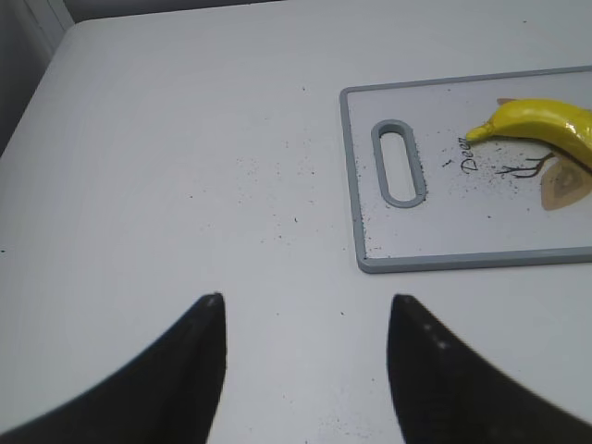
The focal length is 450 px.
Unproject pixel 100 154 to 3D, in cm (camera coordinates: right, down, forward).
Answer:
(-21.0, -5.8, 48.4)

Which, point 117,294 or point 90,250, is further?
point 90,250

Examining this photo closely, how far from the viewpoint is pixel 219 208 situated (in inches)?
16.69

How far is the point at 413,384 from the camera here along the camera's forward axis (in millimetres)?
97

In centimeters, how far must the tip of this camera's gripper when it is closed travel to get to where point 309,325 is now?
23.5

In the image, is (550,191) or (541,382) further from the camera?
(550,191)

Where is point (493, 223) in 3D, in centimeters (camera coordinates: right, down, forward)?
(16.2, 1.2, 37.9)

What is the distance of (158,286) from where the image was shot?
0.381 meters

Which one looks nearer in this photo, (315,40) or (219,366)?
(219,366)

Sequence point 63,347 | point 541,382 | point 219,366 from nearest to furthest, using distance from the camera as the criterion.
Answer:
point 219,366, point 541,382, point 63,347

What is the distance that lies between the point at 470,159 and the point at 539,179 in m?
0.060

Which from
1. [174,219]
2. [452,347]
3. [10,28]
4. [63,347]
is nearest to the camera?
[452,347]

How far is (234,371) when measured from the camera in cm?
33.3

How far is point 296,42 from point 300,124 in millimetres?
149

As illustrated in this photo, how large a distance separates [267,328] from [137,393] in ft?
0.928

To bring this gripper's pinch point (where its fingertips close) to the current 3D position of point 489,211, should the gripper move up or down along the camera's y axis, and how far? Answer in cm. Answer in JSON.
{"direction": "up", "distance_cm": 3.0}

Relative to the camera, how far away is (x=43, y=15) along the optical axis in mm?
647

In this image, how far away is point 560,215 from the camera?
1.242 ft

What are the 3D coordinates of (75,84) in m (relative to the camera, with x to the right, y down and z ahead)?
(-0.275, -0.152, 0.563)

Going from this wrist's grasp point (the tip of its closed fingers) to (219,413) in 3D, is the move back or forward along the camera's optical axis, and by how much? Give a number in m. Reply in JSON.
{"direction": "forward", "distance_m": 0.196}

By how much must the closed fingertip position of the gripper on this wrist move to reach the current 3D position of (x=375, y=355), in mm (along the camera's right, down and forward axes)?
(53, 74, 210)

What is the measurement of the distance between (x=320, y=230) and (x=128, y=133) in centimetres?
25.1

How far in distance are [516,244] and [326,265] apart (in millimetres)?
152

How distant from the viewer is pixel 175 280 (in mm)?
382

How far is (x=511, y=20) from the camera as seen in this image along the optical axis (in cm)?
55.5

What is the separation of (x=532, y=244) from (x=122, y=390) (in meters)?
0.361

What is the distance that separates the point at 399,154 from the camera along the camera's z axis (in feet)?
1.444
